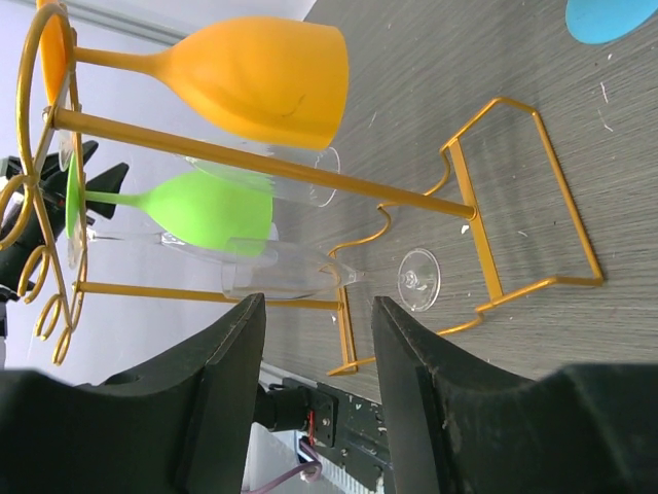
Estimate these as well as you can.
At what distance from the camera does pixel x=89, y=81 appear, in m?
0.847
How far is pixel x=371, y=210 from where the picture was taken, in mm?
543
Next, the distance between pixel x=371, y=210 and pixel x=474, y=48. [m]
0.223
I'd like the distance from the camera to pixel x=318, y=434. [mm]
605
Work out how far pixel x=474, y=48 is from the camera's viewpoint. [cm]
39.6
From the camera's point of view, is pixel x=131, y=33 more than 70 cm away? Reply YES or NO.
YES.
